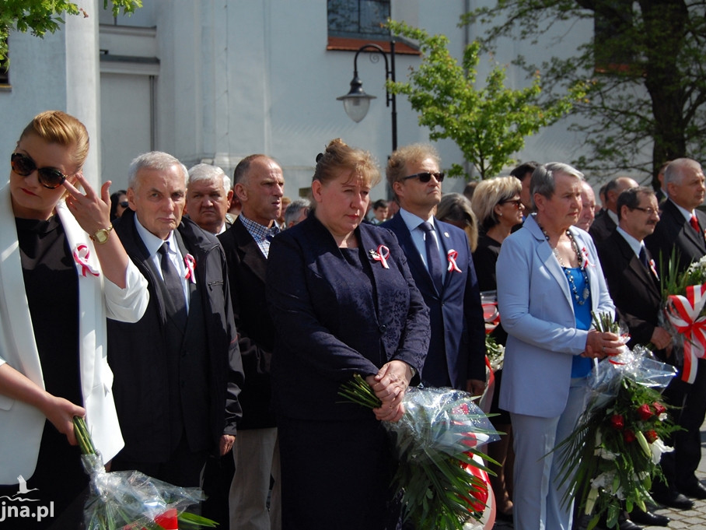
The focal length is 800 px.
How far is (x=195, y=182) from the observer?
16.8ft

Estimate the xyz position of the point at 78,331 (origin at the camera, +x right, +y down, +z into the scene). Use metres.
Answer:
(-1.06, 0.26, 3.09)

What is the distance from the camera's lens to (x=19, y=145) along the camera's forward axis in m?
3.05

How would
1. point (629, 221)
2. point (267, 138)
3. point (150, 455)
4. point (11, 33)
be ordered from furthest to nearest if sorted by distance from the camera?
point (267, 138) → point (11, 33) → point (629, 221) → point (150, 455)

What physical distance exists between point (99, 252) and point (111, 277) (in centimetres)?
11

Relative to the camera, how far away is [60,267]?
3.08m

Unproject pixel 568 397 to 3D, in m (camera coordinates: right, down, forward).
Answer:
(1.33, 0.81, 4.94)

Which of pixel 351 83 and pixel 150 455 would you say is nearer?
pixel 150 455

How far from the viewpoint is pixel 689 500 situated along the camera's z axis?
6.10 meters

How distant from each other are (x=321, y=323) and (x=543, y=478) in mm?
1977

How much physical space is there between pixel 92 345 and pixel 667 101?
727 inches

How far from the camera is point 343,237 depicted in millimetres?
3912

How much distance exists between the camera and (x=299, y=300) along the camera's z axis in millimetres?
3638

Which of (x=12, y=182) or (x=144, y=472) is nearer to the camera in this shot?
(x=12, y=182)

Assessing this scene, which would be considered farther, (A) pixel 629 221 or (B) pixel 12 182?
(A) pixel 629 221

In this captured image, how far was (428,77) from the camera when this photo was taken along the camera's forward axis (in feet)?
57.4

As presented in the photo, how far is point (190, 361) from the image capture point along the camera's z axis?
150 inches

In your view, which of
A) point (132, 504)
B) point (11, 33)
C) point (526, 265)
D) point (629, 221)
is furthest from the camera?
point (11, 33)

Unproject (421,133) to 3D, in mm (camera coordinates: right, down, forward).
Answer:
(1858, -3590, 21887)

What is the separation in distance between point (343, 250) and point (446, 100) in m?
14.3

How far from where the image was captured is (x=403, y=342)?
3.85 m

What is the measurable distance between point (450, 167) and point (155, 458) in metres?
18.9

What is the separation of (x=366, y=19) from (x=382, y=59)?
1.67 metres
